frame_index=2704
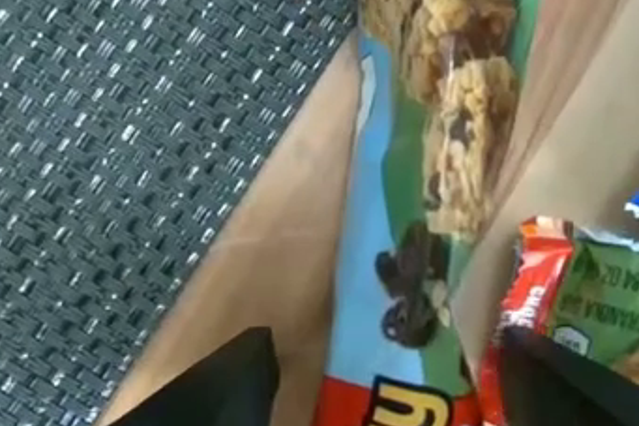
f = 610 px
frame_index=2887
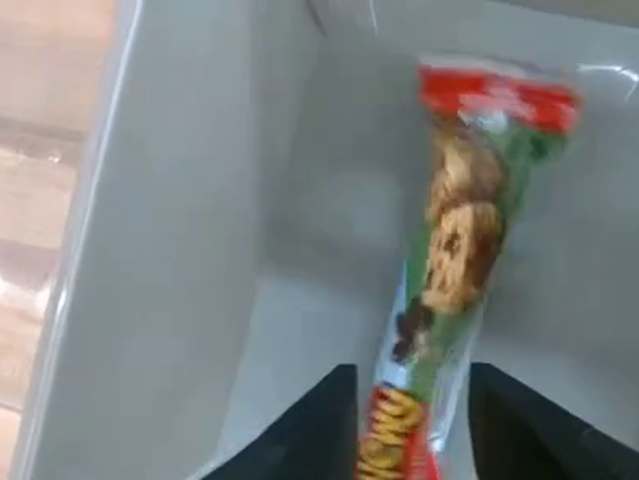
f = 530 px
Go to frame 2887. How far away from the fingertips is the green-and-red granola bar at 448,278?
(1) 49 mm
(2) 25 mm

(2) 25 mm

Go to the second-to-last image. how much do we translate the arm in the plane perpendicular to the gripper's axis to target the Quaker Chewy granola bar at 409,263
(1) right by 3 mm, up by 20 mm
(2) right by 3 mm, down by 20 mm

(1) right by 3 mm, up by 20 mm

